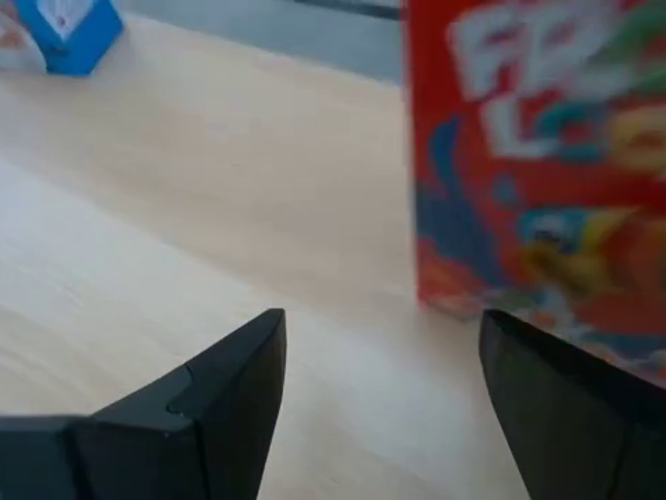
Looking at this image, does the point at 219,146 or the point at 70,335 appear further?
the point at 219,146

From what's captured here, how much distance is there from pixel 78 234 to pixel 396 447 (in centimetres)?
15.1

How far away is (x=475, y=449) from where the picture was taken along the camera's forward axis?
0.405 ft

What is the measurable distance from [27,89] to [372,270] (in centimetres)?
22.1

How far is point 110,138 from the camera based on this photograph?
213mm

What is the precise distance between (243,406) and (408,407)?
0.237 feet

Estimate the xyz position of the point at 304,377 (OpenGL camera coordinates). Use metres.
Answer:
(-0.009, -0.040, -0.142)

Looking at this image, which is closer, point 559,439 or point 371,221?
point 559,439

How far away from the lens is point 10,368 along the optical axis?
161mm

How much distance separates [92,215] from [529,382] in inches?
7.10

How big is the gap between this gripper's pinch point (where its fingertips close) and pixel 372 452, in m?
0.043

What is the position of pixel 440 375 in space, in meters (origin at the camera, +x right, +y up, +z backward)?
(0.033, -0.038, -0.135)

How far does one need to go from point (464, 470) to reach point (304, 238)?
92mm

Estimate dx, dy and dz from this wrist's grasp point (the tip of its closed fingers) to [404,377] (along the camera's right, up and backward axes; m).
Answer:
(0.009, -0.020, -0.028)

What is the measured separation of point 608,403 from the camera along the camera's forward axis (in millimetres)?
61

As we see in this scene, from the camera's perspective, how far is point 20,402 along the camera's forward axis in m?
0.154

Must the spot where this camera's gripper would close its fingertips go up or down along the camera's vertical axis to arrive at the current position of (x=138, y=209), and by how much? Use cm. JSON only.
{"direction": "up", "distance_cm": 3.6}

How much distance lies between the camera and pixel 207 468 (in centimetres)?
6.1

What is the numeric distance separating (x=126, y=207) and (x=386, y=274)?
0.114 m

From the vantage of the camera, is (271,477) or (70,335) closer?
(271,477)

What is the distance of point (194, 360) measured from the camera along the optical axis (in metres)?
0.076

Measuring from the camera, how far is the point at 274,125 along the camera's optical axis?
0.653 feet

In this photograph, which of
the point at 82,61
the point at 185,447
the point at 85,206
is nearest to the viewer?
the point at 185,447

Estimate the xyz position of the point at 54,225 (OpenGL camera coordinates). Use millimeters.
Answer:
(-118, 10, -192)

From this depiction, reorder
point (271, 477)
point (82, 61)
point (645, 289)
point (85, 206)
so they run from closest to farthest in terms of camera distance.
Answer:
point (645, 289) → point (271, 477) → point (85, 206) → point (82, 61)

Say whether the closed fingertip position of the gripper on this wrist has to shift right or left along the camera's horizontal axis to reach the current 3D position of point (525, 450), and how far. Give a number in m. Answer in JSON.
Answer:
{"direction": "right", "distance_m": 0.023}

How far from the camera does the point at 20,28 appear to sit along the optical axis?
0.214 metres
